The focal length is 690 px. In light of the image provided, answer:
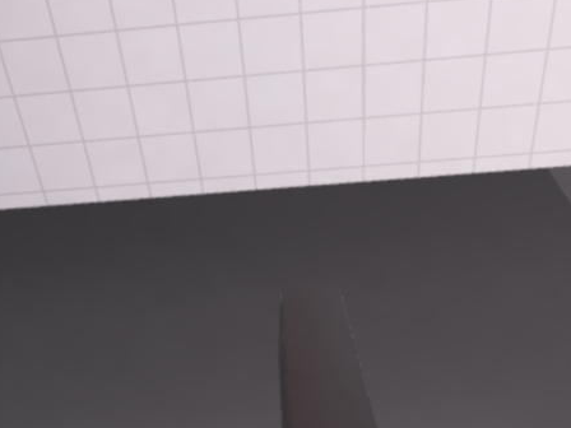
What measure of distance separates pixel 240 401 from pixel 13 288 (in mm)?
176

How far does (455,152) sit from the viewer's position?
12.12 inches

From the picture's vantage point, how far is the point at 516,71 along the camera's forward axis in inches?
11.28

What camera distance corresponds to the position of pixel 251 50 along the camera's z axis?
27.5 centimetres

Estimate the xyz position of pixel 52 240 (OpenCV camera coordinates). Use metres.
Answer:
(-0.160, 0.018, 0.471)

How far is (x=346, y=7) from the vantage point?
0.875 ft

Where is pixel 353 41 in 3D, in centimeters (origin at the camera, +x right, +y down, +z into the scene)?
(2.7, -6.8, 27.5)

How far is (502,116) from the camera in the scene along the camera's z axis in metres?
0.299

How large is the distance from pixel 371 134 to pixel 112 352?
0.192 metres

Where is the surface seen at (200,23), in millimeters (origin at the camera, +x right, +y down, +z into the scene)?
(-33, -74, 267)

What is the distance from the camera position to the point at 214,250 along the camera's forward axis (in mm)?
451

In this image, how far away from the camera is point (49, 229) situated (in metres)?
0.480

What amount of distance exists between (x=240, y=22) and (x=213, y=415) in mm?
193

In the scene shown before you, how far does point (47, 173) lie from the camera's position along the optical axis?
12.00 inches

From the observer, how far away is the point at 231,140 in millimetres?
299
